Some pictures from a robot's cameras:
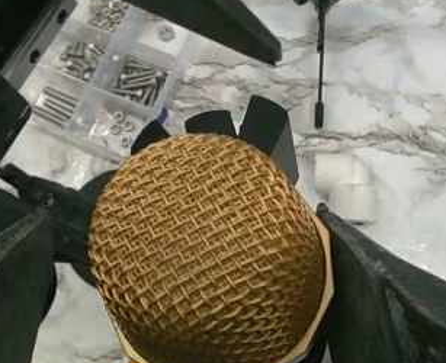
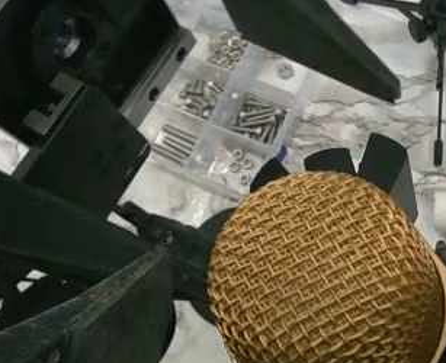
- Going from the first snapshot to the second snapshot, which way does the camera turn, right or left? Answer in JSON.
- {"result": "left"}
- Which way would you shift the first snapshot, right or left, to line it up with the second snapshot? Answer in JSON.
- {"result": "right"}
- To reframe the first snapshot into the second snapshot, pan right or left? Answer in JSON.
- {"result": "left"}
